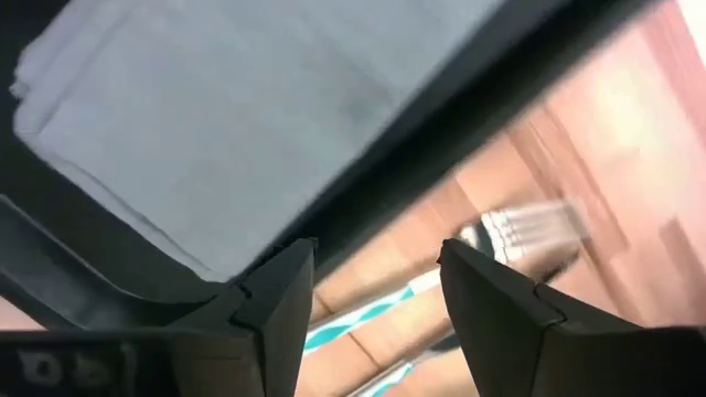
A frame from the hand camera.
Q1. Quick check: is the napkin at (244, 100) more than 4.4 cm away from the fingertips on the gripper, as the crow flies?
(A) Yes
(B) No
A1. A

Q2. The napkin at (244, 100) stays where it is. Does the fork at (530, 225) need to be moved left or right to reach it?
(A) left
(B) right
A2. A

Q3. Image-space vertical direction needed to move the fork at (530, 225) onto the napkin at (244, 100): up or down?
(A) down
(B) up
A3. B

